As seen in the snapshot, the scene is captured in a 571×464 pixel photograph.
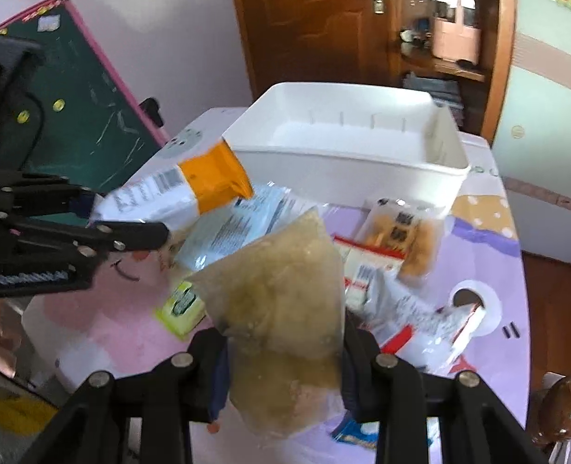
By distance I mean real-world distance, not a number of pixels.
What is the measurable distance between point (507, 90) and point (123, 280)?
107.3cm

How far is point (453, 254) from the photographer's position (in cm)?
28.9

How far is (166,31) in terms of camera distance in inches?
36.27

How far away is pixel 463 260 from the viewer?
0.928ft

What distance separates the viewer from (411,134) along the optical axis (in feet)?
1.537

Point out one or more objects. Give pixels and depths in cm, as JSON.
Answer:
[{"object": "snack-strewn desk", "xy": [106, 331], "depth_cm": 27.4}, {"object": "white bin", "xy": [347, 140], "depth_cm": 47.5}]

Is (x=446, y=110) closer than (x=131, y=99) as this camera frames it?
Yes

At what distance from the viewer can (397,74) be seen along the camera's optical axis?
1.257 m

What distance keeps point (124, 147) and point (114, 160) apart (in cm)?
4.7

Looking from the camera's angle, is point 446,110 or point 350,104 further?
point 350,104

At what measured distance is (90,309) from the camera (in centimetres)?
29.6

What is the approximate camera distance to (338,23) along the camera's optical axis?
1169 mm

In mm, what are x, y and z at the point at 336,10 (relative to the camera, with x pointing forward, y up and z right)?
(1114, 1140, 268)

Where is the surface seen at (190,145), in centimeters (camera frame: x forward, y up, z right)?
(54.3, 18.0, -19.6)

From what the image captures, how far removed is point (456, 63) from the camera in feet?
2.376

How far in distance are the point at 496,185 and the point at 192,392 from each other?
481mm

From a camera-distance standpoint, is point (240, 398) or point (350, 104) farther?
point (350, 104)

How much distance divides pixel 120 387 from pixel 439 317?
20.4 centimetres
